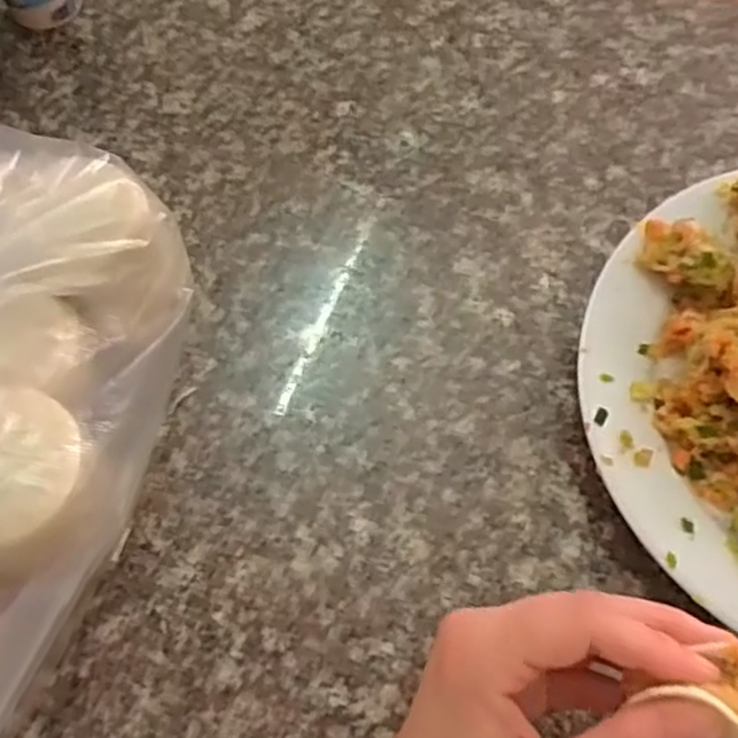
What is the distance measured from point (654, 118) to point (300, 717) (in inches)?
14.50

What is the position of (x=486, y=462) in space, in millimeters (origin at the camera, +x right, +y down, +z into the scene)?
(56, 44, 382)

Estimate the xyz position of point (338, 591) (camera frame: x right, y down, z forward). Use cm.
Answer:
(-1.4, 10.1, 35.9)

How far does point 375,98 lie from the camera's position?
1.520 ft

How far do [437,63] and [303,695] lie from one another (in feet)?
1.165

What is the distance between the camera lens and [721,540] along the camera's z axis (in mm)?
350

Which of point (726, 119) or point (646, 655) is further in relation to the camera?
point (726, 119)

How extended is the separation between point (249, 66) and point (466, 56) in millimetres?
130

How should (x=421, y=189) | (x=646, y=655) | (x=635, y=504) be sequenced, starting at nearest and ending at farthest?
1. (x=646, y=655)
2. (x=635, y=504)
3. (x=421, y=189)

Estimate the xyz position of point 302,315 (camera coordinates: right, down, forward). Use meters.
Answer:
(-0.035, -0.028, 0.411)

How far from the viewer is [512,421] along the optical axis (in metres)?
0.391

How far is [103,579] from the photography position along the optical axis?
355mm

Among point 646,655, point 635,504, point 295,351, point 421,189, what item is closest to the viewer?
point 646,655

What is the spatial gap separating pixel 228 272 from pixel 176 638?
0.186 meters

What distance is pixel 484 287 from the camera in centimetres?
41.8

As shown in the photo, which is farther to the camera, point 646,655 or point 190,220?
point 190,220

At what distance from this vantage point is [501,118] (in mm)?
462

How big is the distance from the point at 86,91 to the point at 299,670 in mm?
348

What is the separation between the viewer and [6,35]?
47.0 cm

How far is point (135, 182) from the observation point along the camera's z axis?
0.361 m

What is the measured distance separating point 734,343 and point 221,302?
0.242 m

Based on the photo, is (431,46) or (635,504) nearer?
(635,504)

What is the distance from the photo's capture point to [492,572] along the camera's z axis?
14.32 inches
